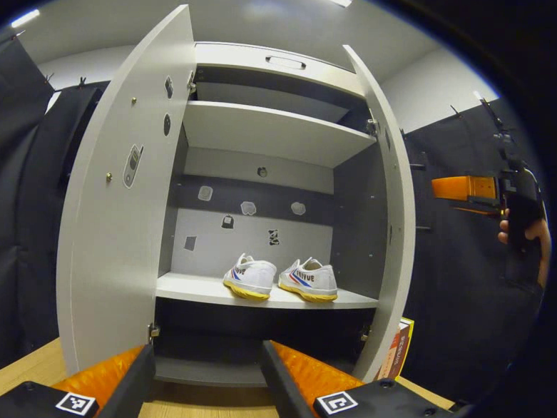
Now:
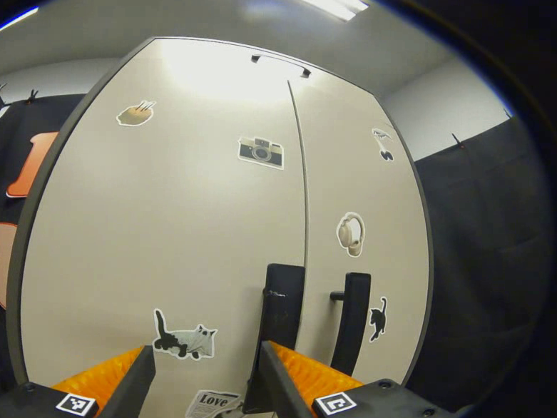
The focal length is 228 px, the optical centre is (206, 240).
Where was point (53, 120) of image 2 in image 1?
hidden
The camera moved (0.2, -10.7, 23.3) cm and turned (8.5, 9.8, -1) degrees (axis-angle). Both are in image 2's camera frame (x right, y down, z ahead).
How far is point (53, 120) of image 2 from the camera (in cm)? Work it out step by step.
In image 1: hidden, so can't triangulate
Depth by eye ≈ 62.0 cm
